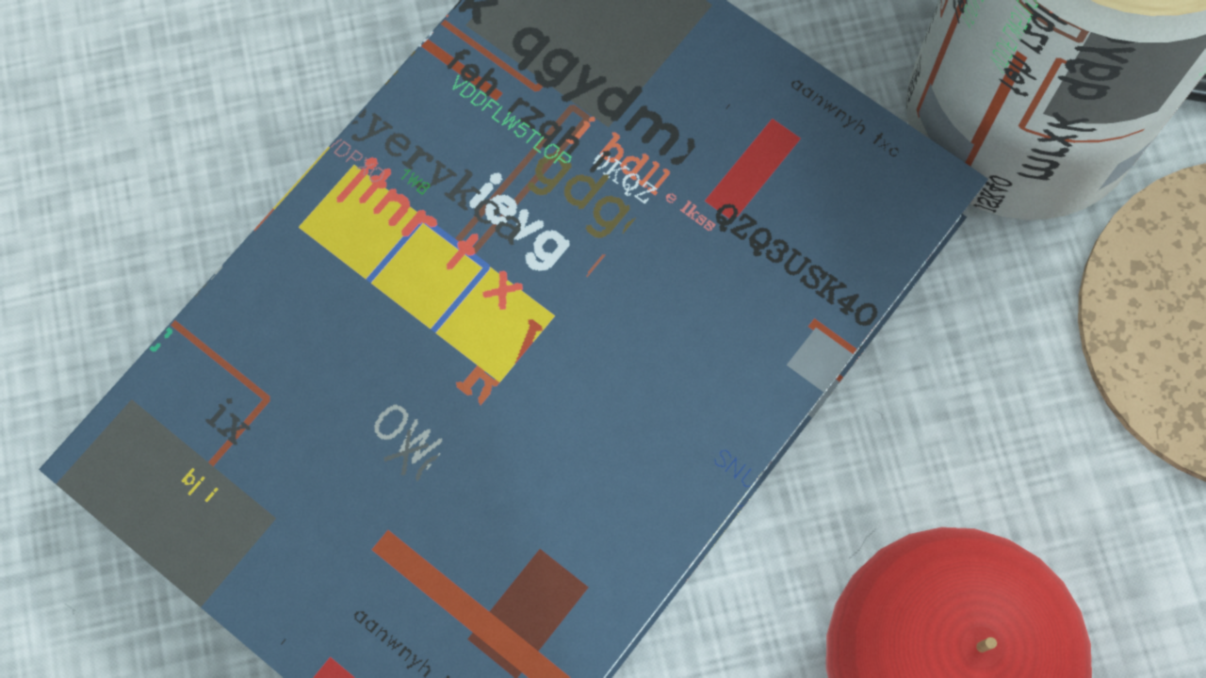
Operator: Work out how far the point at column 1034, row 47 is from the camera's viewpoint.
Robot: Approximately 35.7 centimeters.
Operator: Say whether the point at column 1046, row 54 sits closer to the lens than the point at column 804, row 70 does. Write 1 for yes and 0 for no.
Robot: 1
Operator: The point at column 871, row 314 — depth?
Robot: Its depth is about 41.2 centimeters.
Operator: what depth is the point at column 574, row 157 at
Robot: 42.7 centimeters from the camera.
